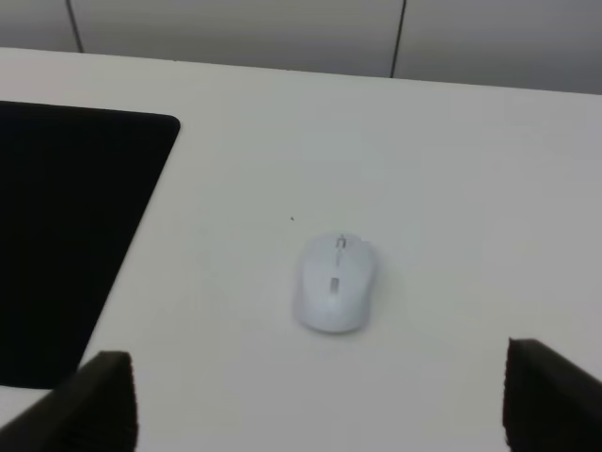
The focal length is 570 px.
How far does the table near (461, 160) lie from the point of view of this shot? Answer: About 518 mm from the camera.
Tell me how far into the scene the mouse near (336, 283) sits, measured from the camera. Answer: The depth is 406 mm.
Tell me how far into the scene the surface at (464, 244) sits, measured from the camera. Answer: 456 mm from the camera.
